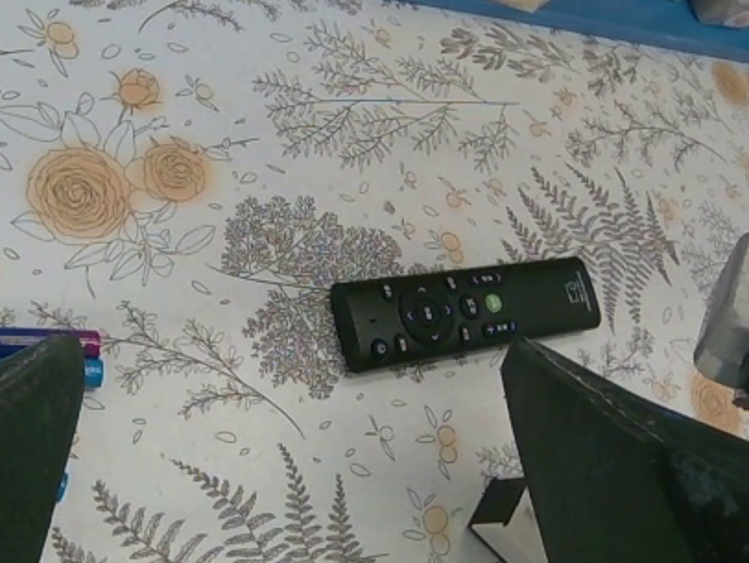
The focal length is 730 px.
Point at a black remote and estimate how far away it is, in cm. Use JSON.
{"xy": [408, 318], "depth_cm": 31.4}
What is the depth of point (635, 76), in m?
0.484
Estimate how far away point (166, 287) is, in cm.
28.3
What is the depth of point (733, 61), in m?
0.553
